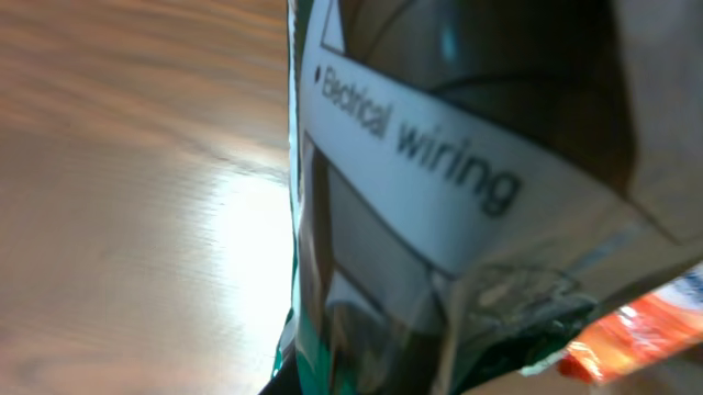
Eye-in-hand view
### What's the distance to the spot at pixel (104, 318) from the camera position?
The depth is 27.0 cm.

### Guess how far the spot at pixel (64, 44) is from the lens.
Roughly 19.9 cm from the viewpoint.

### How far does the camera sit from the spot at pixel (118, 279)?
It's roughly 25.5 cm from the lens.

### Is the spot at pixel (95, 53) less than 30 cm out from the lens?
yes

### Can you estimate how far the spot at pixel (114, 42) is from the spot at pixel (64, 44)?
Just about 3.0 cm.

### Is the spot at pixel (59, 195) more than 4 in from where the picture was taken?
yes

